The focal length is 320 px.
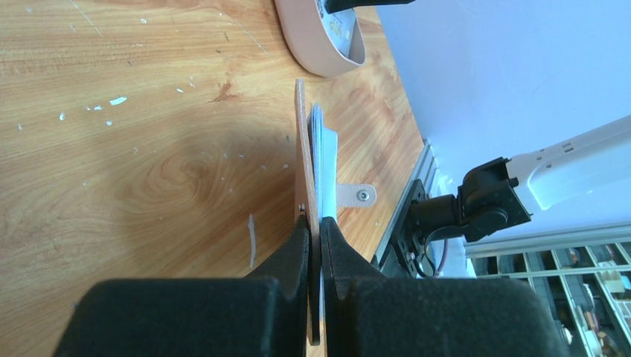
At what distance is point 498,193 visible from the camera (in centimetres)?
38.2

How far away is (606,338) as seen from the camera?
3.128 meters

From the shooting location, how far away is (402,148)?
544 mm

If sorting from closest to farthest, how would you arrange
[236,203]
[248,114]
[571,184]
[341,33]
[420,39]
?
1. [236,203]
2. [248,114]
3. [341,33]
4. [571,184]
5. [420,39]

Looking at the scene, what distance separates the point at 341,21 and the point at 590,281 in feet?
14.788

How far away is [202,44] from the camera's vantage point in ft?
0.681

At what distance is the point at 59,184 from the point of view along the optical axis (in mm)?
125

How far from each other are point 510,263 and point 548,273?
0.393 meters

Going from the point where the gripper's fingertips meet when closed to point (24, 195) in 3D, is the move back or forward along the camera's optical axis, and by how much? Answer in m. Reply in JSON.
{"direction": "back", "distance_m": 0.034}

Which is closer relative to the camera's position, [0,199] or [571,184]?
[0,199]

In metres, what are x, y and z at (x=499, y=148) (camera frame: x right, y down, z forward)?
(0.387, -0.072, 0.691)

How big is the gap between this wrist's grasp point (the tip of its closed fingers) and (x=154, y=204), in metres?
0.081

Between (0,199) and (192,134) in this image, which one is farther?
(192,134)

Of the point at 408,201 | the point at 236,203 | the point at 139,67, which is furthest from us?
the point at 408,201

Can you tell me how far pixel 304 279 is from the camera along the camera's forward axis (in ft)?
0.254

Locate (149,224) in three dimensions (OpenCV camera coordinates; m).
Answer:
(-0.082, 0.020, 0.152)

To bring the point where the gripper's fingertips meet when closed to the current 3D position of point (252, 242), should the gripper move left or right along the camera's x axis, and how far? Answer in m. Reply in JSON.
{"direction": "left", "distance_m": 0.043}

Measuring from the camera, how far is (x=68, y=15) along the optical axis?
142 millimetres

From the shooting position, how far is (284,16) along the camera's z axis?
286 mm

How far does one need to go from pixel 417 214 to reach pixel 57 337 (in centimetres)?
41.5

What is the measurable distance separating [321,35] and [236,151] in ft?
0.442

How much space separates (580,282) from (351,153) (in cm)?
441.8

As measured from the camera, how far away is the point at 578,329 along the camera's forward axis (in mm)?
3260

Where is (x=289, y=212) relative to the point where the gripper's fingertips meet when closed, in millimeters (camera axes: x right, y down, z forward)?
(-24, 5, 95)

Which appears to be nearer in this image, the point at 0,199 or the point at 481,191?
the point at 0,199

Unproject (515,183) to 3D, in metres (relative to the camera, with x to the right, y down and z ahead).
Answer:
(0.230, 0.002, 0.378)

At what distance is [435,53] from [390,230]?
1.446 feet
